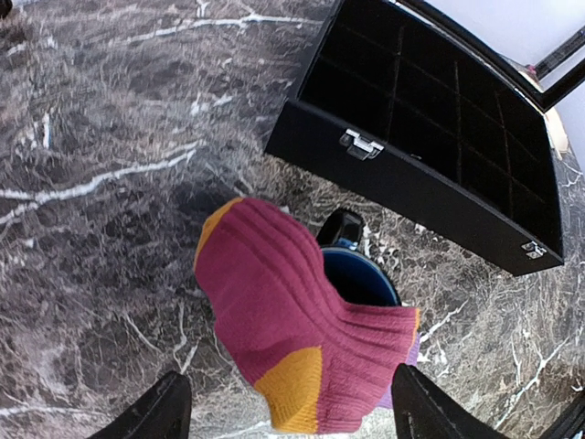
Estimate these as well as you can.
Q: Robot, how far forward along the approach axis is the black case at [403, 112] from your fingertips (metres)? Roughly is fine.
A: 0.24 metres or so.
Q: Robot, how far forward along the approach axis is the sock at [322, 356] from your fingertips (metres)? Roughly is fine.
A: 0.05 metres or so.
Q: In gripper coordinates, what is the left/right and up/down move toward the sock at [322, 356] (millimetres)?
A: Move 17 millimetres to the right and 39 millimetres down.
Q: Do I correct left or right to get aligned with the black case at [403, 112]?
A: I'm going with right.
